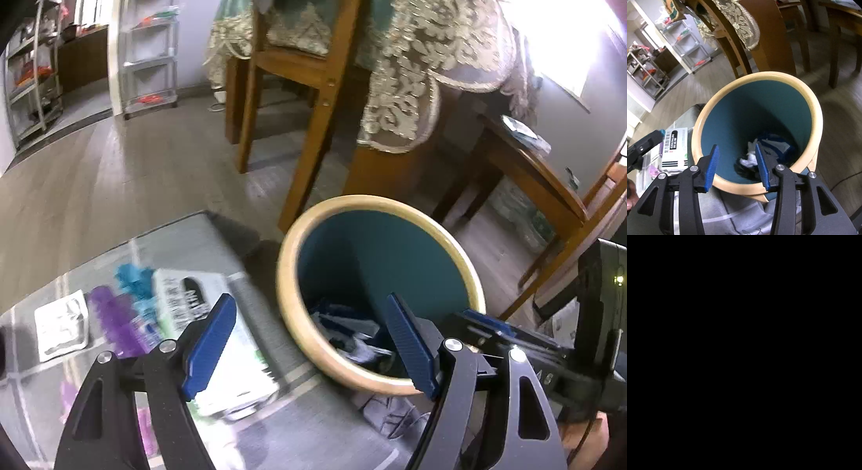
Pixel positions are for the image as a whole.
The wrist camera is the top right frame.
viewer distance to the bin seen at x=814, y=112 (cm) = 15
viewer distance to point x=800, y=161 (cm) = 12
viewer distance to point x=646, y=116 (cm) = 160
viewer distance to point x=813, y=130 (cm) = 14
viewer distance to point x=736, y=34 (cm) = 31
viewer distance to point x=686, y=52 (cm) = 124
